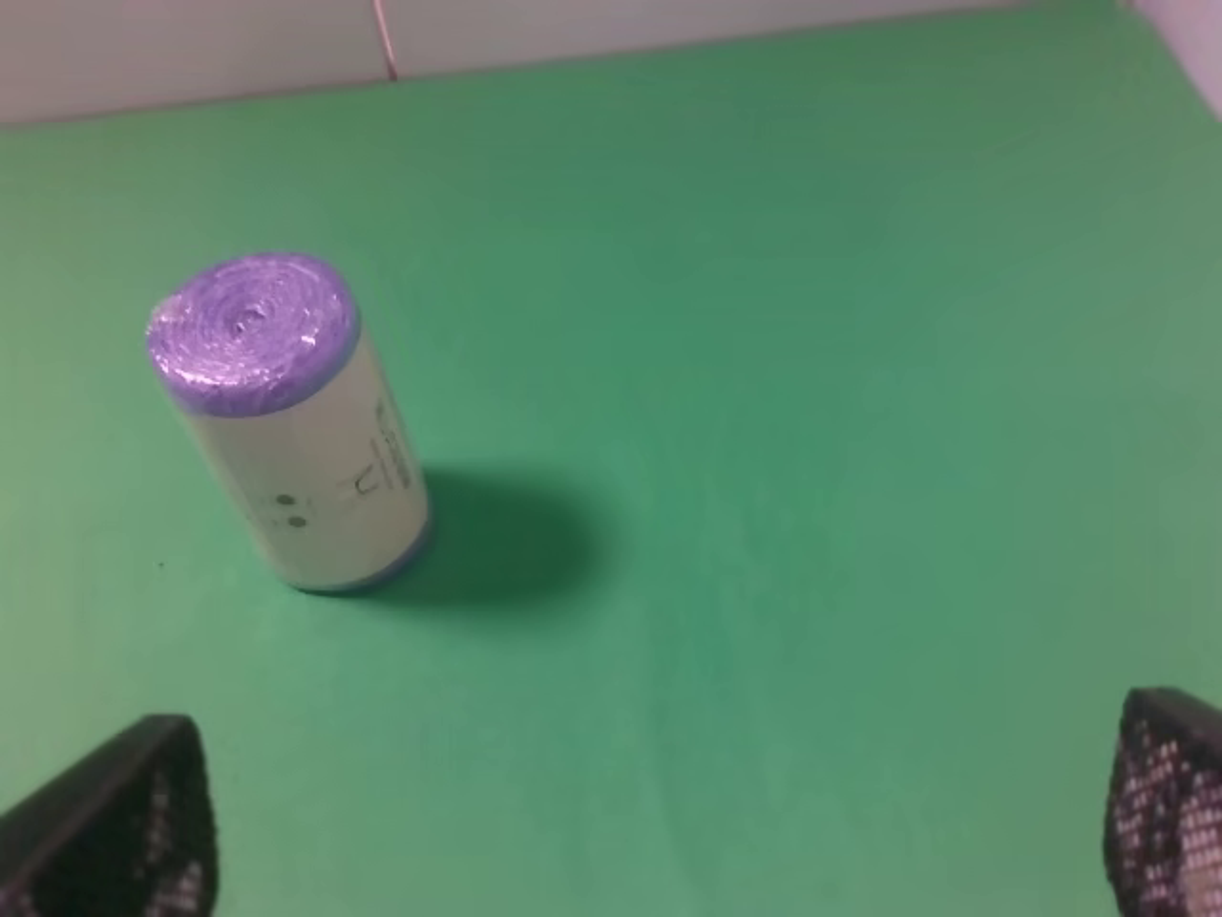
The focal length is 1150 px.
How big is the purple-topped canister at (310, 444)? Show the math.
Real size: about 12.5 cm
Edge pixels: (220, 264), (377, 579)
Size in pixels = sqrt((377 - 220)^2 + (579 - 264)^2) = 352 px
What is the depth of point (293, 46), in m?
0.64
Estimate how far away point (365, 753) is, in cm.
38.9
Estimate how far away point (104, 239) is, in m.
0.58
